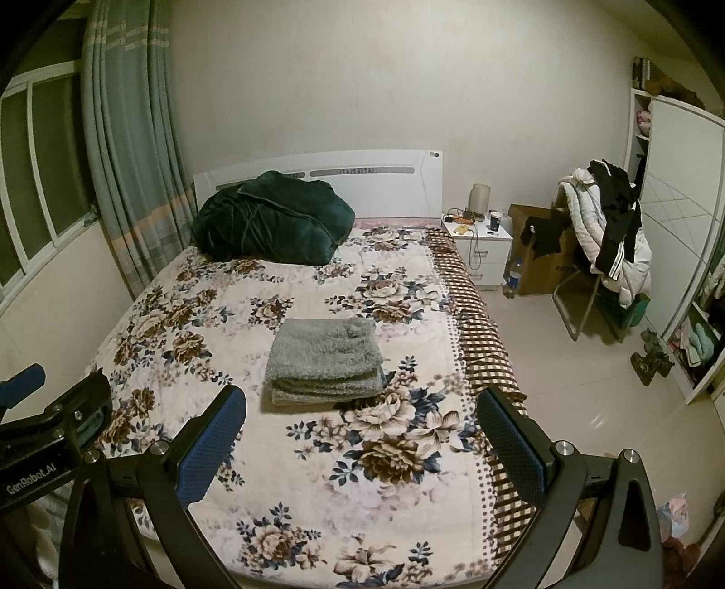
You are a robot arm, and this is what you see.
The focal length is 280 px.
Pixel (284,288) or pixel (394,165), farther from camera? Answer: Pixel (394,165) is deeper.
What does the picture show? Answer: A gripper's jaws reach over a large bed with a floral cover in a bedroom, with a nightstand, a clothes-covered chair and a white wardrobe to the right.
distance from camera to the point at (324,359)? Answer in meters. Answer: About 0.69 m.
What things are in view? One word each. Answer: Bed, blanket, curtain, window, headboard, nightstand, lamp, chair, jacket, wardrobe, shoes, bottle, gripper
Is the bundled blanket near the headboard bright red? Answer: No, the bundled blanket near the headboard is dark green.
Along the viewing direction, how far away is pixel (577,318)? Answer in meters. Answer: Close to 1.60 m.
